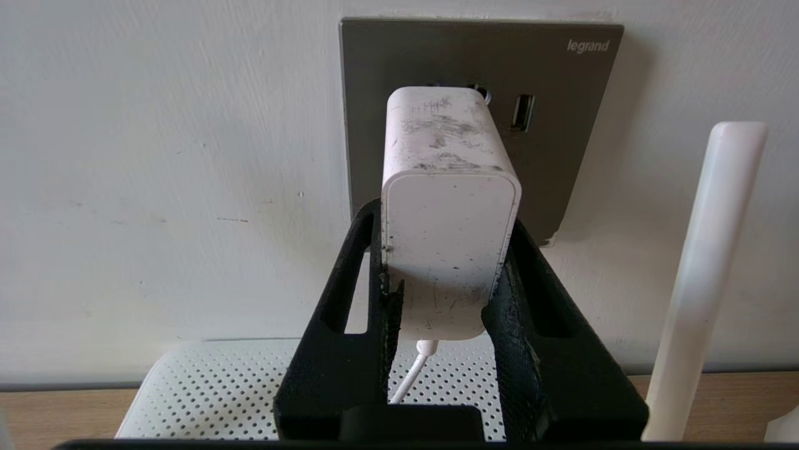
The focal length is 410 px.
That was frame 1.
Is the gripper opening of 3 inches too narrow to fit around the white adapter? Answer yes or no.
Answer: No.
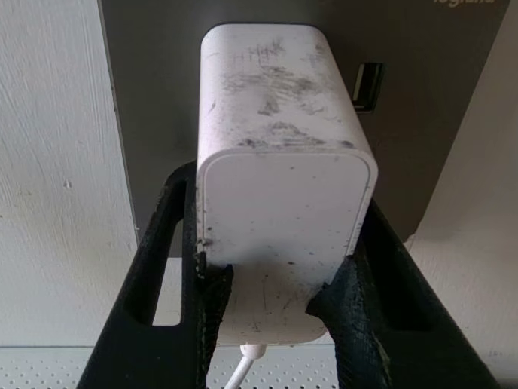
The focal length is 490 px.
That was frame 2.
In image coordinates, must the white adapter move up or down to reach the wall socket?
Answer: Up.
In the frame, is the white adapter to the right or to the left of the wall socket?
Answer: Left.
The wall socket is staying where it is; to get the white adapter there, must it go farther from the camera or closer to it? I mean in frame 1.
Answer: Farther.
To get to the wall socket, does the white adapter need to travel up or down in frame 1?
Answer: Up.
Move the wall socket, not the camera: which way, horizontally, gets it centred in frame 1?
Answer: Left.
